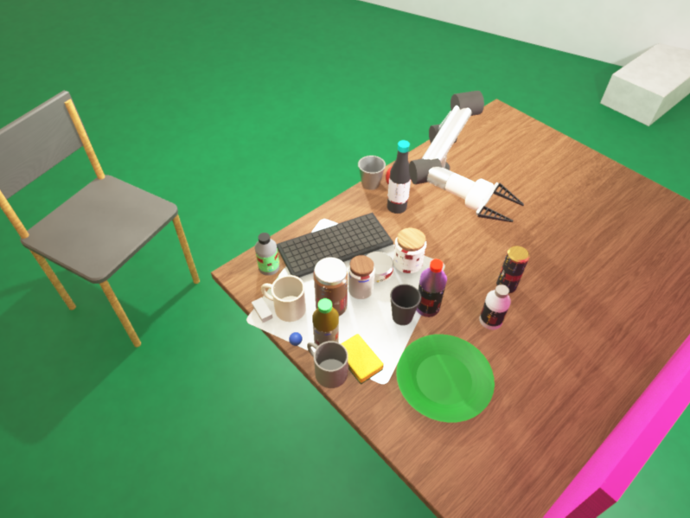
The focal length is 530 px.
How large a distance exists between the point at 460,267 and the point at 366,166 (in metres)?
0.445

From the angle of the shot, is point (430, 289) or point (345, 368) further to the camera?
point (430, 289)

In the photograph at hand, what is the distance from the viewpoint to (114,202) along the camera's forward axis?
6.860ft

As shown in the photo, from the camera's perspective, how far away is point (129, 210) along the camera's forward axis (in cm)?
206.3

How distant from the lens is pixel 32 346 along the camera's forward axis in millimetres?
2195

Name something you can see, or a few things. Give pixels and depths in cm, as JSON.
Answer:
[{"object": "jar", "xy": [409, 250], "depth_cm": 134.8}, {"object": "bottle", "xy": [399, 181], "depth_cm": 147.2}, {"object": "mug", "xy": [329, 361], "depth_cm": 124.3}, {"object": "block", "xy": [262, 310], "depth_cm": 131.8}]

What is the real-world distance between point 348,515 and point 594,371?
990 millimetres

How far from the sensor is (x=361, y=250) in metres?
1.454

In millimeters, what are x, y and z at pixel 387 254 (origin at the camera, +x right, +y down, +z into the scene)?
(115, -12, 1421)

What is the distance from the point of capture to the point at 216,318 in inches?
90.13

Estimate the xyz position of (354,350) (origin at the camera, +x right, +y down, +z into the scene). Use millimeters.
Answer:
(21, 213, 1233)

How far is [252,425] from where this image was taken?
6.501 feet

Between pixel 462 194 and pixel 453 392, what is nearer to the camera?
pixel 453 392

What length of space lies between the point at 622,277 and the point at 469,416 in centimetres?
62.0

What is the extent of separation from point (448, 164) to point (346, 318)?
2.111ft

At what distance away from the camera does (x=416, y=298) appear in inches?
50.64

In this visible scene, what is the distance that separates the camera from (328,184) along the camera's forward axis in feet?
9.363

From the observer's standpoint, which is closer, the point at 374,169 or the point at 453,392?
the point at 453,392
